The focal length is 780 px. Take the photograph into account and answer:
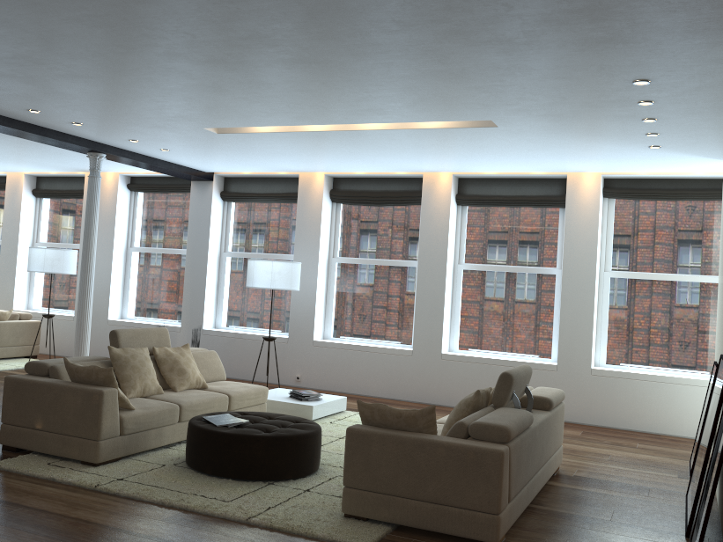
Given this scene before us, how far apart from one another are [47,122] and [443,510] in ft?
19.6

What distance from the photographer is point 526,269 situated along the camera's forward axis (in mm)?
10111

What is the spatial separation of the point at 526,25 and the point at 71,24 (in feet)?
9.05

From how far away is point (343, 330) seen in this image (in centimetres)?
1105

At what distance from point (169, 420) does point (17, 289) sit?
7894 mm

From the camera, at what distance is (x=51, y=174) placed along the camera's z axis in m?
12.9

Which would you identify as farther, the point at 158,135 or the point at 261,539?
the point at 158,135

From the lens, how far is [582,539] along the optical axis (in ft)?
16.3

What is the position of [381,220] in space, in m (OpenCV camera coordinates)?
(0.28, -0.71, 10.94)

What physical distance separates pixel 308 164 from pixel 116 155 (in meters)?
2.42

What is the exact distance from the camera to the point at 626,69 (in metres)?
5.10

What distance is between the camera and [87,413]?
576 cm

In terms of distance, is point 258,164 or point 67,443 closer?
point 67,443

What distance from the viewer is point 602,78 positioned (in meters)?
5.35

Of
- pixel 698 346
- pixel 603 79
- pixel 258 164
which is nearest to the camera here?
pixel 603 79

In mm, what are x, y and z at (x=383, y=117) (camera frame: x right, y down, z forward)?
(196, -1374, 6965)

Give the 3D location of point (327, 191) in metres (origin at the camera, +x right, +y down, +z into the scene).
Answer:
(-0.49, -1.13, 11.00)

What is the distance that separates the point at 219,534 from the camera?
14.8 ft

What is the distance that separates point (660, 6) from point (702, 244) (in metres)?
6.04

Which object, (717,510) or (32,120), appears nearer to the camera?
(717,510)

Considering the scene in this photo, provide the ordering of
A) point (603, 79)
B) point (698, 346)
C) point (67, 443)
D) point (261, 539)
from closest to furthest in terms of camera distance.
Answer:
1. point (261, 539)
2. point (603, 79)
3. point (67, 443)
4. point (698, 346)

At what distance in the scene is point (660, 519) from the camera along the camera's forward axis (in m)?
5.56

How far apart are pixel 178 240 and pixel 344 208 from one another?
2893 millimetres
